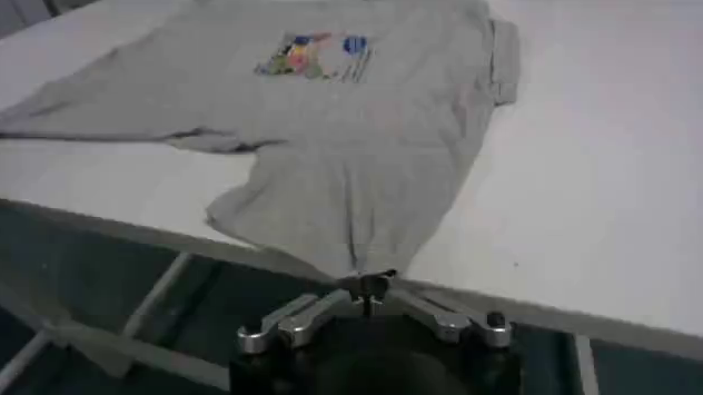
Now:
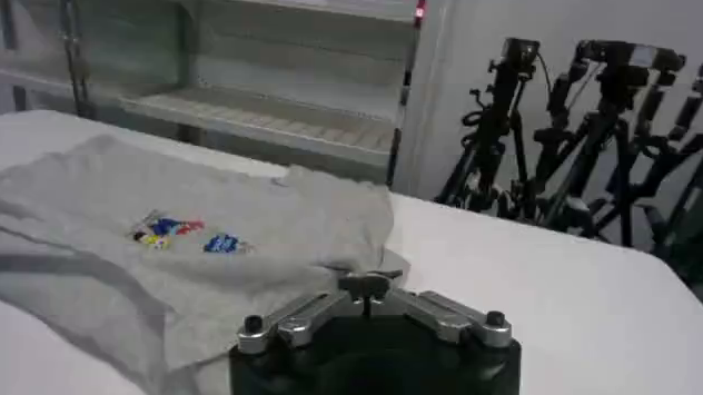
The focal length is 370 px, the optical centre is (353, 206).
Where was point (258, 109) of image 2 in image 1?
out of view
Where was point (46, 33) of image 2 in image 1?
out of view
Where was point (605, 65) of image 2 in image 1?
out of view
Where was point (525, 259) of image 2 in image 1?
[612, 22]
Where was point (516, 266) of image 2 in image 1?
[604, 28]
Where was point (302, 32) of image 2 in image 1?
out of view
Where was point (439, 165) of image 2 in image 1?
out of view
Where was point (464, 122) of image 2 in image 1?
out of view
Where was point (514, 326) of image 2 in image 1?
[610, 65]
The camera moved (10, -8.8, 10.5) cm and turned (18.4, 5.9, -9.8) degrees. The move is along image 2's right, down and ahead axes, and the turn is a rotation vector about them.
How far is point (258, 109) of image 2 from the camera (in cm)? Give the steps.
In image 1: out of view, so can't triangulate
Estimated depth ≈ 128.4 cm
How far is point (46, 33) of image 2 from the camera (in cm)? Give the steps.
In image 1: out of view, so can't triangulate
Estimated depth ≈ 164.3 cm
